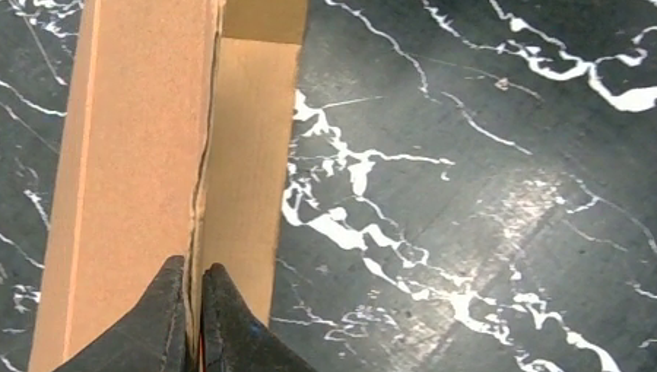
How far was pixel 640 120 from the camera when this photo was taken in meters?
0.354

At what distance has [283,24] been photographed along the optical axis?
0.333 m

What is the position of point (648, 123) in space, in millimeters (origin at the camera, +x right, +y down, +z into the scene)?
(158, -31, 354)

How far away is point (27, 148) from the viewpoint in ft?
1.084

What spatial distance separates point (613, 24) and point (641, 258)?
120 mm

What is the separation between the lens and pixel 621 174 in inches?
13.82

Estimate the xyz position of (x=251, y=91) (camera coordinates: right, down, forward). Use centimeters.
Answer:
(-4.1, -5.0, 33.4)

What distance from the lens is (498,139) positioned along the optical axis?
0.348 m

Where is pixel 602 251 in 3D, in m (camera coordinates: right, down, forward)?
(0.135, 0.033, 0.348)

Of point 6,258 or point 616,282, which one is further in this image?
point 616,282

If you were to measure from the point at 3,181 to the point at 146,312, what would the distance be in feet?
0.898

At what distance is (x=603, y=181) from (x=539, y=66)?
67 mm

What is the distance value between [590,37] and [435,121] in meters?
0.089

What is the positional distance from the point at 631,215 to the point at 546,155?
5.1 cm

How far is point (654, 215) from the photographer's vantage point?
35.1cm

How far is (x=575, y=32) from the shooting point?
355mm

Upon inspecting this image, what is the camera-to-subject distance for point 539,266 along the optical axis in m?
0.345

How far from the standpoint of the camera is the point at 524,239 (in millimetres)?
346

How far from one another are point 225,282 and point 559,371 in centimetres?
26.8
